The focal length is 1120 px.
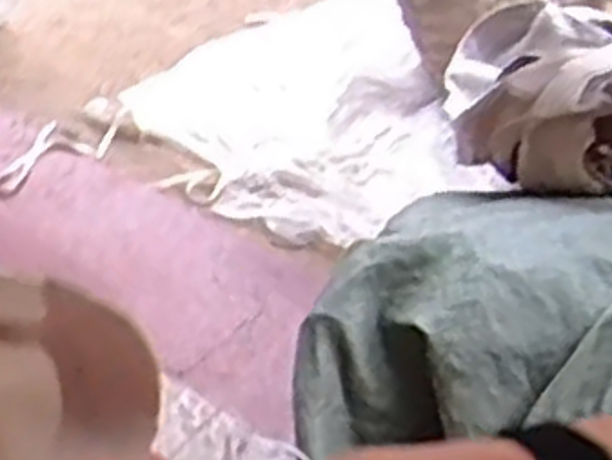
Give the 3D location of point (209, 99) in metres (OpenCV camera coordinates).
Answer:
(-0.138, -0.188, 1.593)

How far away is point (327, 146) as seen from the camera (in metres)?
1.544

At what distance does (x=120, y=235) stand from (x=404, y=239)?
1.333 ft

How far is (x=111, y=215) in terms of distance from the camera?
52.92 inches

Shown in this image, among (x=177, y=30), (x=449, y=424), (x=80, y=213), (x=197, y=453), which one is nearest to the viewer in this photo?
(x=449, y=424)

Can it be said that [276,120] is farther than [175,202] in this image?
Yes

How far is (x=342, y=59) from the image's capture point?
1865mm

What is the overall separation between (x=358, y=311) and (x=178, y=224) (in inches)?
16.09

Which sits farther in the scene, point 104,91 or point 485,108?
point 104,91

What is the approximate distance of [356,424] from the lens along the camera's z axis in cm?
96.1

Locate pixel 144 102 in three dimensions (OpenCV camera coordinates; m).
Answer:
(-0.225, -0.178, 1.542)

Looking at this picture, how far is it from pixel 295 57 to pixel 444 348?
95.4cm

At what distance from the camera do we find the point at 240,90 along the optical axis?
1626 mm

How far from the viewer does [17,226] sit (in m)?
1.330

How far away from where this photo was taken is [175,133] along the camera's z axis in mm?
1523

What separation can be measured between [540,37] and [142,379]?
0.971 metres

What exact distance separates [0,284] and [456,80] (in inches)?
40.25

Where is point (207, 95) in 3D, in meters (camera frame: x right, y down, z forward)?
(-0.141, -0.194, 1.599)

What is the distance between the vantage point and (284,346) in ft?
3.798

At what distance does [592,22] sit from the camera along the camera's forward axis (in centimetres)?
125.6

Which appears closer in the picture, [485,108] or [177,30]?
[485,108]

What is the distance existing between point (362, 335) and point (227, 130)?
604 millimetres

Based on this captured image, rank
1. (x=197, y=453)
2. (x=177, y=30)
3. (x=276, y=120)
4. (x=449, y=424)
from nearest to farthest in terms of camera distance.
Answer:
1. (x=449, y=424)
2. (x=197, y=453)
3. (x=276, y=120)
4. (x=177, y=30)
